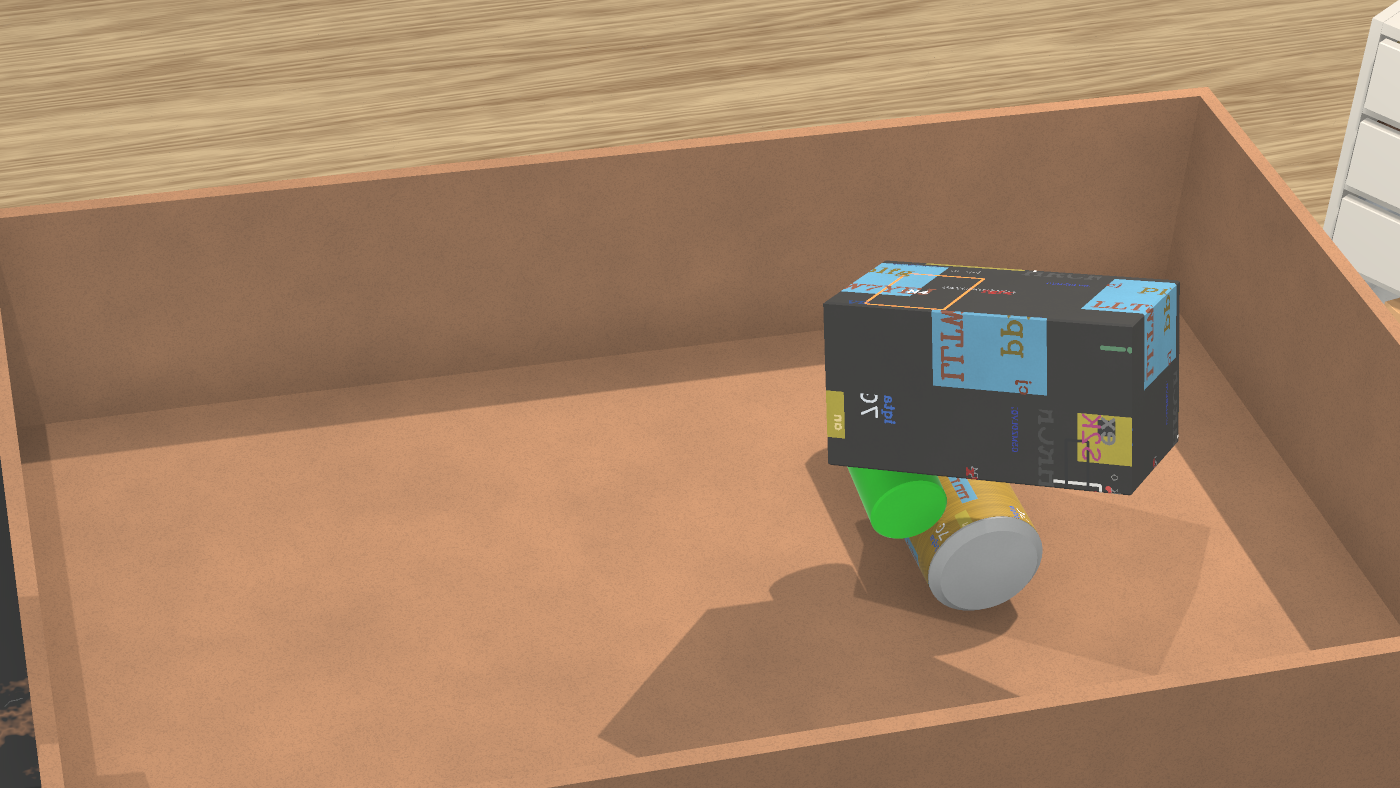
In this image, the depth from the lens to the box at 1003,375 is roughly one hundred nine centimetres.
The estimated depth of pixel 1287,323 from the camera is one hundred twenty-nine centimetres.
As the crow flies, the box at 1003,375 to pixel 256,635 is thirty-four centimetres.
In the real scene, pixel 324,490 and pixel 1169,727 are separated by forty-three centimetres, point to point.
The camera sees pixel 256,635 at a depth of one hundred seventeen centimetres.
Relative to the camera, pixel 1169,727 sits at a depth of one hundred two centimetres.
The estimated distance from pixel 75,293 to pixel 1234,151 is fifty-five centimetres.
